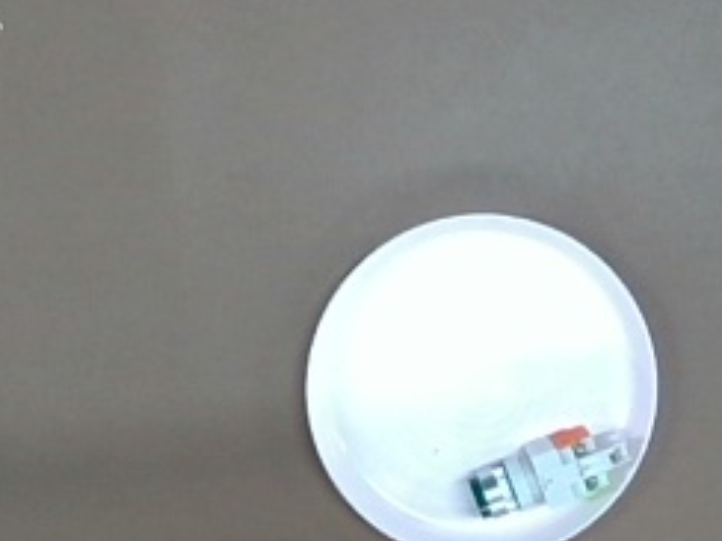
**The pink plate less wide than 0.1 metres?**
no

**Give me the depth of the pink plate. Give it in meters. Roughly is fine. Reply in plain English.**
The photo places the pink plate at a depth of 0.62 metres.

